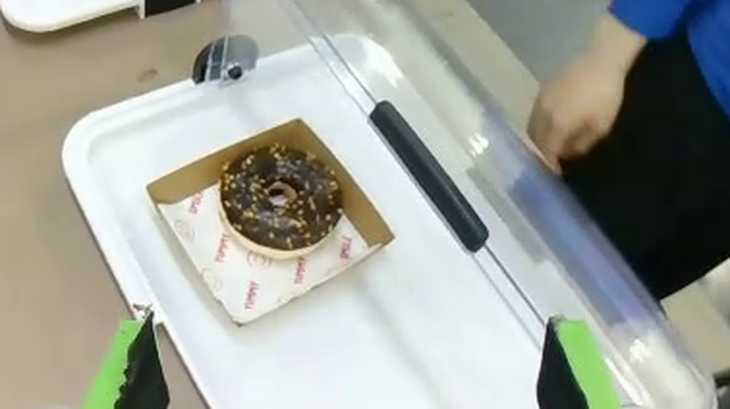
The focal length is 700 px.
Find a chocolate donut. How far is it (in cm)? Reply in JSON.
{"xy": [279, 190], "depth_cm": 52.6}
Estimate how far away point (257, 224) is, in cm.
49.7
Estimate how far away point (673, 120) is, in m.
0.61
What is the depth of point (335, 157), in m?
0.54
